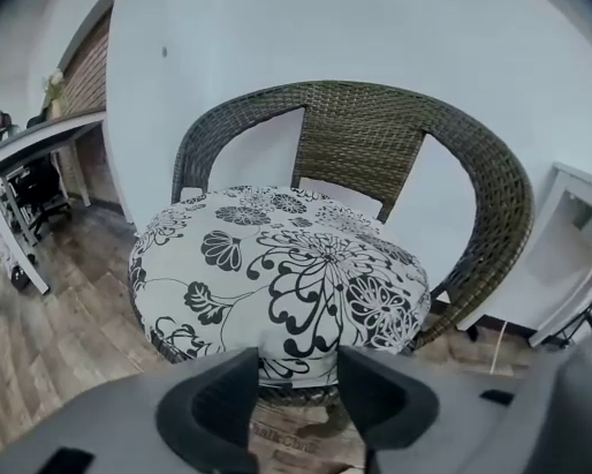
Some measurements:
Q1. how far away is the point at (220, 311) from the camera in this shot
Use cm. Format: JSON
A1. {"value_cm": 11.0}

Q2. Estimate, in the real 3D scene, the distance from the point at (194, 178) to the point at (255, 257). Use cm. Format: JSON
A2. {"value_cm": 27.5}

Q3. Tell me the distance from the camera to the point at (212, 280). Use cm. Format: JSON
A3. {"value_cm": 12.2}

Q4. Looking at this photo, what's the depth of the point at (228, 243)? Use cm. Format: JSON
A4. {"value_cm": 14.6}

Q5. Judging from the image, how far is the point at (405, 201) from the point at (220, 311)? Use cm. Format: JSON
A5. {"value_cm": 54.0}

